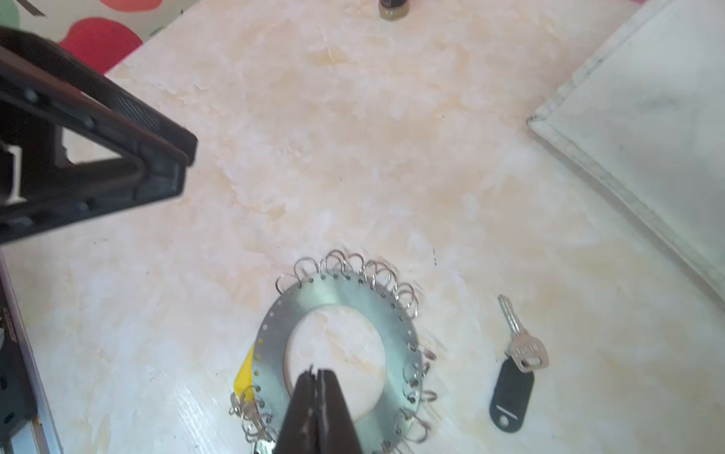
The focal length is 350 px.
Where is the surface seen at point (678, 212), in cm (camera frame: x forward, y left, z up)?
(30.1, -23.4, 1.3)

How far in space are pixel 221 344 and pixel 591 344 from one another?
29.8 cm

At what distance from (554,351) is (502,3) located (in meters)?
0.366

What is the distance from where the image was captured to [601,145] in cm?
32.5

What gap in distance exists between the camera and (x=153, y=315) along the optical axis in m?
0.333

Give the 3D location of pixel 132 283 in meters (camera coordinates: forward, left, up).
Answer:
(0.346, 0.241, -0.055)

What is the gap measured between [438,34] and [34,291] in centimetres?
54.3

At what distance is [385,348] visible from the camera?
0.308 meters

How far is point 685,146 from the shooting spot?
0.914 ft

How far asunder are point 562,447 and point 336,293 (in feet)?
0.610

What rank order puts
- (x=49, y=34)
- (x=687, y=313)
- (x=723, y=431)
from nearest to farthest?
1. (x=723, y=431)
2. (x=687, y=313)
3. (x=49, y=34)

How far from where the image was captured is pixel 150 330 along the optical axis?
1.077 feet

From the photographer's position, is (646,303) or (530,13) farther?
(530,13)

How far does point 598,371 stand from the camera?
0.292 metres

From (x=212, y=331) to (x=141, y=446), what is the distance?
0.100m

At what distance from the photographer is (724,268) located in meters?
0.296

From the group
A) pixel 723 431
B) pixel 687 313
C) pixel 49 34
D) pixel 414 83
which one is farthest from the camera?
pixel 49 34

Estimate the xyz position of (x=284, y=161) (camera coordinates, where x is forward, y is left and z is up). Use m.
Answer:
(0.381, 0.088, 0.070)

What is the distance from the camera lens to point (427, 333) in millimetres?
309

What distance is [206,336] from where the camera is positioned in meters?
0.322

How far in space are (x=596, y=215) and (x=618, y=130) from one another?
0.068m

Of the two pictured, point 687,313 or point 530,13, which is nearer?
point 687,313

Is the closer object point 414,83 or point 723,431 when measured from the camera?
point 723,431
